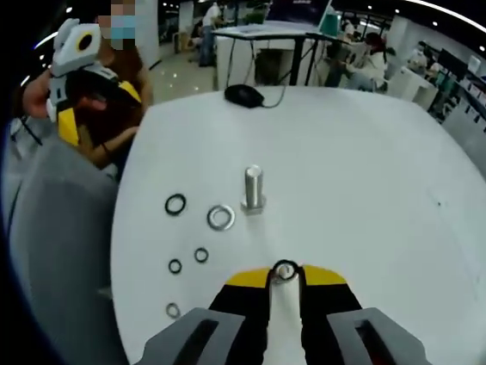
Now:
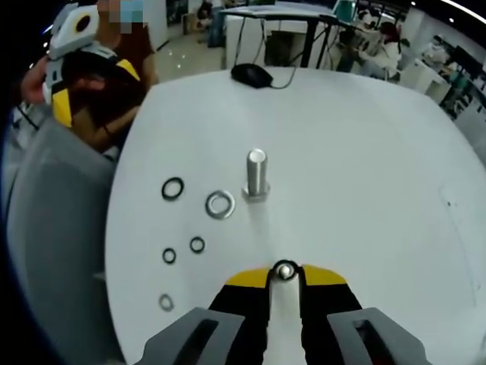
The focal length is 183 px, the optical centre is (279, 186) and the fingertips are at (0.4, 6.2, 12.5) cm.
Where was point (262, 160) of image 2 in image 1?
[259, 175]
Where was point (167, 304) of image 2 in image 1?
[174, 312]
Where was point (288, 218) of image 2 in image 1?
[284, 227]
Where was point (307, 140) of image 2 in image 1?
[299, 155]
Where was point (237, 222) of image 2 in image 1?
[238, 233]
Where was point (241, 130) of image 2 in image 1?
[236, 148]
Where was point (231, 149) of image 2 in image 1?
[229, 166]
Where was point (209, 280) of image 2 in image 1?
[213, 287]
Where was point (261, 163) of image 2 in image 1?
[258, 177]
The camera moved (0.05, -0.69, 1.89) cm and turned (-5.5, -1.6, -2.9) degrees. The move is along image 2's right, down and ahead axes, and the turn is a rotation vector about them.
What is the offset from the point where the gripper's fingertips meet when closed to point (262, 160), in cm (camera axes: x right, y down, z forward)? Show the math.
In image 1: (259, 175)
Lens distortion: small
With the camera's turn undone = (259, 175) rotated by (5.5, 1.6, 2.9) degrees = (265, 156)
Shift in y = 156 − 160 = -4 px, too small to triangulate
Estimated depth ≈ 16.3 cm
Right of the camera = (x − centre x) × depth ÷ focal length = (262 − 279) × 16.3 ÷ 183 = -1.5 cm
Down from the camera = (y − centre y) × depth ÷ focal length = (160 − 186) × 16.3 ÷ 183 = -2.3 cm
From the fingertips = (right, down, depth) − fingertips = (-1.5, -2.3, 16.3) − (0.4, 6.2, 12.5) = (-1.9, -8.5, 3.8) cm
Between the fingers? no
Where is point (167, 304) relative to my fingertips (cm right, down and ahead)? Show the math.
In image 1: (174, 312)
Lens distortion: large, but it mostly cancels out here
With the camera's turn undone = (174, 312) rotated by (5.5, 1.6, 2.9) degrees = (181, 281)
Shift in y = 281 − 304 = -23 px
Pixels from centre = 281 − 186 = 95 px
Depth = (focal length × move down − pixels from centre × move ahead) ÷ shift = (183 × (-0.69) − 95 × 1.89) ÷ (-23) = (-126.27 − 179.55) ÷ (-23) = -305.82 ÷ (-23) = 13.3 cm
Right of the camera ≈ -11.6 cm
Down from the camera ≈ 12.2 cm
From the fingertips = (right, down, depth) − fingertips = (-11.6, 12.2, 13.3) − (0.4, 6.2, 12.5) = (-12.0, 6.0, 0.8) cm
Between the fingers? no
